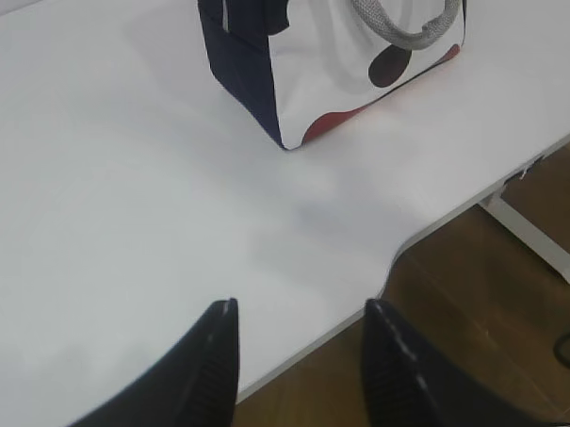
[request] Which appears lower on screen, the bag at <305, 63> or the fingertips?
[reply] the fingertips
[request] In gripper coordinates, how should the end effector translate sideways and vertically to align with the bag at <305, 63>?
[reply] 0.6 centimeters right, 5.3 centimeters up
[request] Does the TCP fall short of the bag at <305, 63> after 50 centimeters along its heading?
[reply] no
